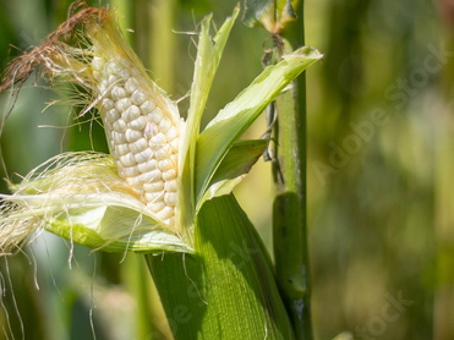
Input: 1.3 inches wide hole, the corn cob located at <140, 132> pass or not
Return JSON.
Output: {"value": false}
